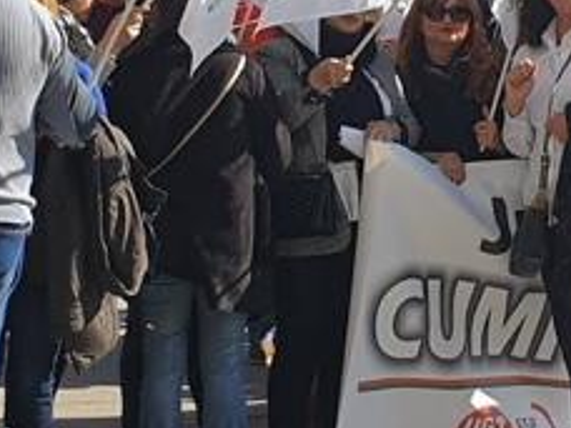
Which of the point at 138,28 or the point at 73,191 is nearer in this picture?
the point at 73,191

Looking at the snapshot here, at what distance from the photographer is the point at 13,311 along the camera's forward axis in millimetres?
6661

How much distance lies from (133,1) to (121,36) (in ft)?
1.32

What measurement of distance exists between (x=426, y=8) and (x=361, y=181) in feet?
2.23

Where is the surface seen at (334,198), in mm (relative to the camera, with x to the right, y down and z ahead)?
(154, -48, 7272)

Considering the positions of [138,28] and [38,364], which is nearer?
[38,364]

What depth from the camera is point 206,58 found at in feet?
22.7

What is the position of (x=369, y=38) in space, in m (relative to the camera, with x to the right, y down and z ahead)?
(0.27, -0.57, 7.40)

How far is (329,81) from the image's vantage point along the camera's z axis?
717 cm

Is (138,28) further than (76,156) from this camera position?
Yes

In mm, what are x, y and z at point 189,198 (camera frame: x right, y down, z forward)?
(-291, -45, 6925)

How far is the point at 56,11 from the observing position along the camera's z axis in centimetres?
659

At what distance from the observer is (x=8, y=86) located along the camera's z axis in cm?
601

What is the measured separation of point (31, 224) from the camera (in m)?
6.16

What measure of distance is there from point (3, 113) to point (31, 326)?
0.87 m

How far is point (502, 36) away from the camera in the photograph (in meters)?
7.85

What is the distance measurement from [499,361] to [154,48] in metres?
1.56

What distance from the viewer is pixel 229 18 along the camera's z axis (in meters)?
6.87

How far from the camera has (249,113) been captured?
7004 mm

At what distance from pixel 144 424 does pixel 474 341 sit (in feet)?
3.72

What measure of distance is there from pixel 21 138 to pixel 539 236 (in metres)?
1.87
